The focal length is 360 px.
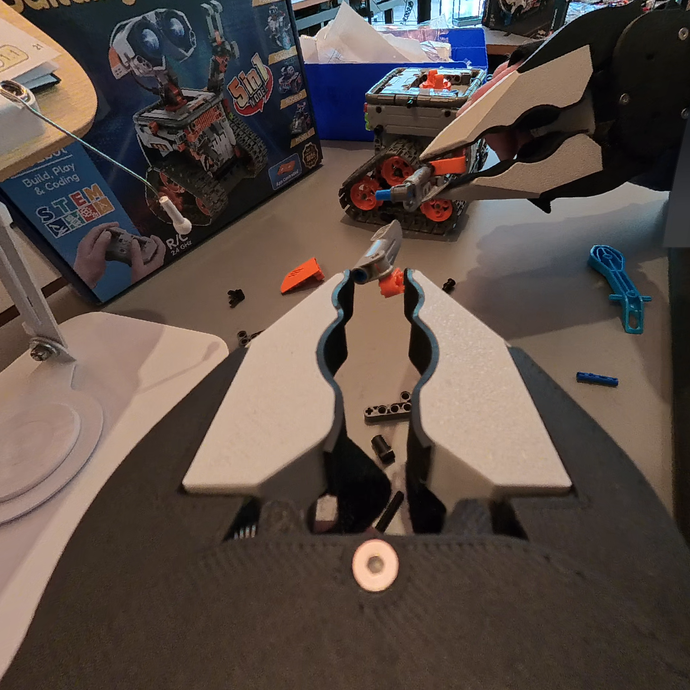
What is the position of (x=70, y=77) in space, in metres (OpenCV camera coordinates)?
(-0.157, -0.156, 0.213)

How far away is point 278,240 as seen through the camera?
1.248 feet

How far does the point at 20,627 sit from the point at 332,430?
0.719 feet

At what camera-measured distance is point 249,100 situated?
0.363 meters

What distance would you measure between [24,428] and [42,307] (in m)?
0.077

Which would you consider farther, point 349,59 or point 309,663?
point 349,59

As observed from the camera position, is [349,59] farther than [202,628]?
Yes

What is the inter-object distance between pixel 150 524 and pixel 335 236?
0.340 m

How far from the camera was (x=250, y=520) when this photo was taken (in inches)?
2.66

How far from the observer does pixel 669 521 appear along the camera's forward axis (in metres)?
0.056

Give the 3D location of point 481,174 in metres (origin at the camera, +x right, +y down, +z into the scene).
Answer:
(0.078, -0.097, 0.191)

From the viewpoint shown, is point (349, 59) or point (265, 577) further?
point (349, 59)

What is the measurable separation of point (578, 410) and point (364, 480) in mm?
156

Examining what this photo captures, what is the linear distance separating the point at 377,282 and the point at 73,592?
0.935 ft

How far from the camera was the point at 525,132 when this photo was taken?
0.739 feet

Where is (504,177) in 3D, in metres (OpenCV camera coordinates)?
(0.091, -0.096, 0.191)

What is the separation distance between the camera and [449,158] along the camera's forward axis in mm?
195

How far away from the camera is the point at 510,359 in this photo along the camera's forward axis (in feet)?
0.287

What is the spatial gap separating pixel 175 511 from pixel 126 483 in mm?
12

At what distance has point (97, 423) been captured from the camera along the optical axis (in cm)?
25.8

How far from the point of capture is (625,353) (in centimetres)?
23.8
